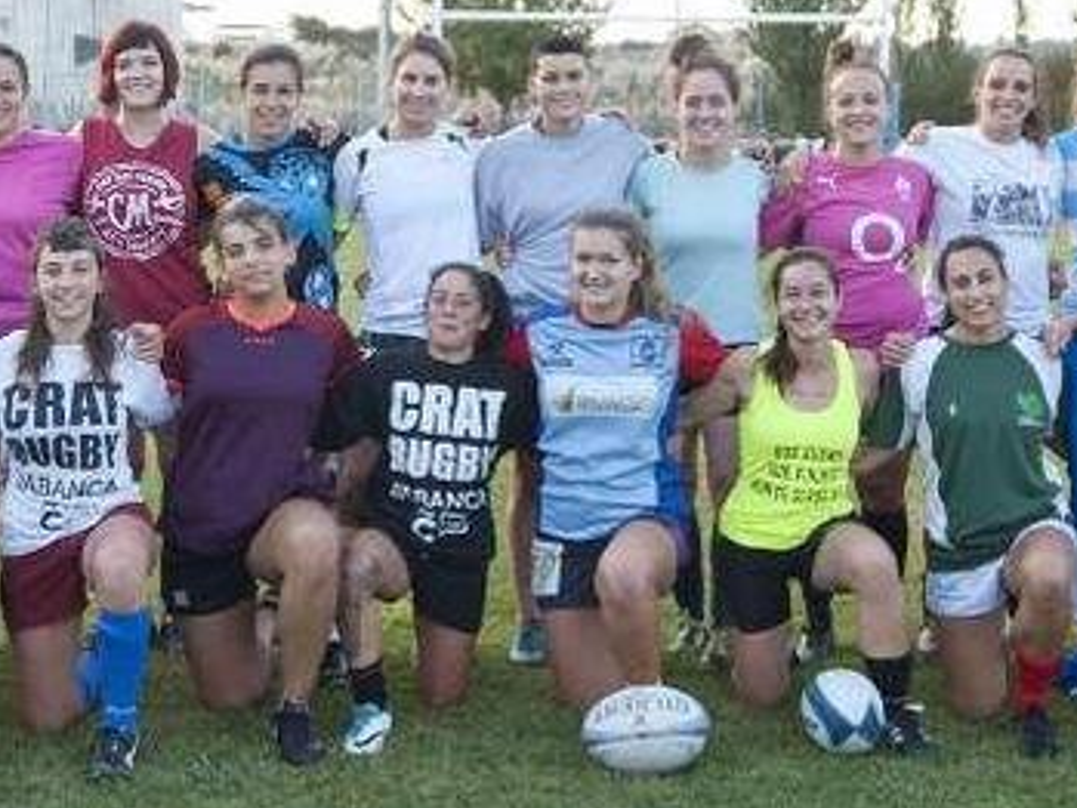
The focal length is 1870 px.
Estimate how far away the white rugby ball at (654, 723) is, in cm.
407.0
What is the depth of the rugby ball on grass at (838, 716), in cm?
421.1
